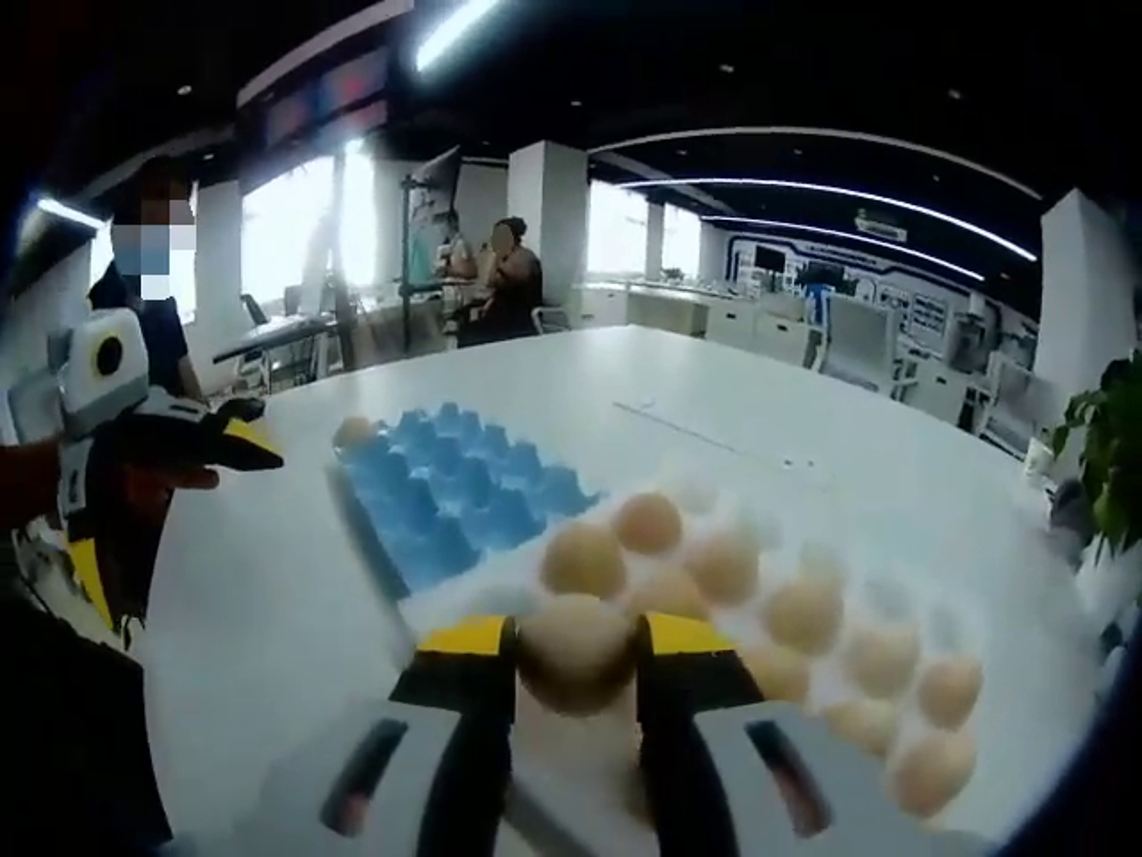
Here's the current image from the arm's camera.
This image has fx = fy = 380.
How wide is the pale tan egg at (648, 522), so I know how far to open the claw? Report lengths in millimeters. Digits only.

39

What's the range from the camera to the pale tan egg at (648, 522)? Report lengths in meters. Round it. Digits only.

0.20

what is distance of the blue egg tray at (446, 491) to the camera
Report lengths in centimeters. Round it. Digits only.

25

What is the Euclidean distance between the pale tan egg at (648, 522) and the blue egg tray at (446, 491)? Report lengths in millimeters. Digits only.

140

